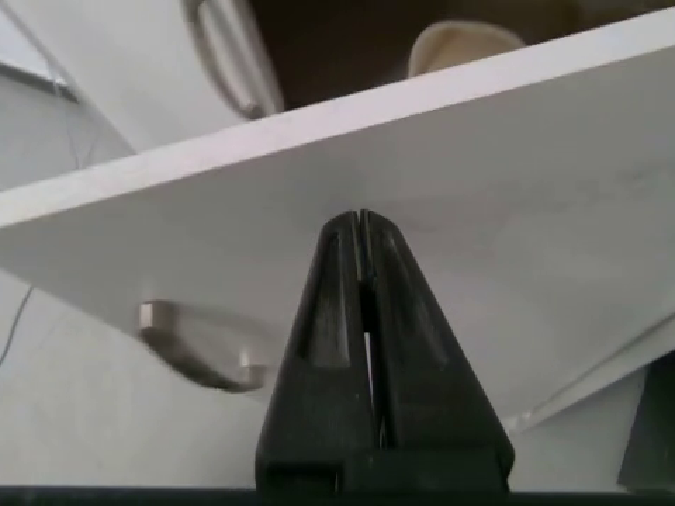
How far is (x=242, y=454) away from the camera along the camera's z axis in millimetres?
872

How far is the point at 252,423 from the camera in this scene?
34.93 inches

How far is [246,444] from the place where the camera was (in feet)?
2.860

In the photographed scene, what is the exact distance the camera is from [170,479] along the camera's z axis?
88.1cm

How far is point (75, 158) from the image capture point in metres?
1.319

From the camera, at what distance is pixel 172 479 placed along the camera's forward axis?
88.1 centimetres
